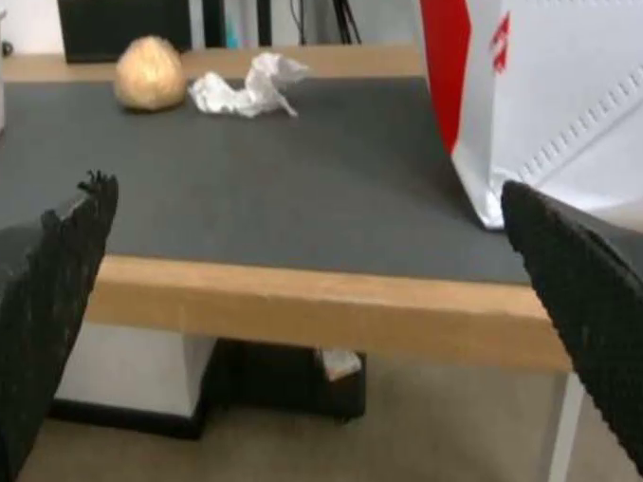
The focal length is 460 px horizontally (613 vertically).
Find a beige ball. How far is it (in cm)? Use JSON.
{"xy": [150, 83], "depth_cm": 50.3}
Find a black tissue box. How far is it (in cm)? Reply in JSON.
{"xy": [100, 22], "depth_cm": 83.3}
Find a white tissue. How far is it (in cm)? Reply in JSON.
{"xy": [273, 71], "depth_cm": 48.1}
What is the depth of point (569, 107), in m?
0.240
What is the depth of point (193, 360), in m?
1.259
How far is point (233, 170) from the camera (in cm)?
37.4
